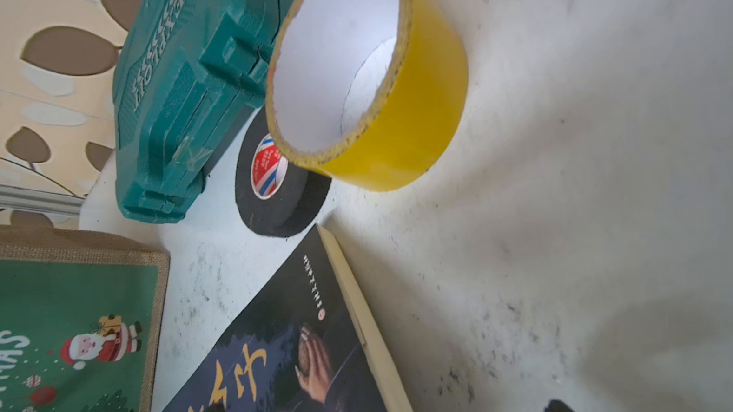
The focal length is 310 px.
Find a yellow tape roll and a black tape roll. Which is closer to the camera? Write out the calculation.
Yellow tape roll: at (397, 139), depth ≈ 13.1 cm
Black tape roll: at (280, 200), depth ≈ 19.9 cm
Comparison: 13.1 < 19.9
Closer to the camera: yellow tape roll
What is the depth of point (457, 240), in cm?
14.5
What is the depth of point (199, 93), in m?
0.238
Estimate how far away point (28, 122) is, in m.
0.497
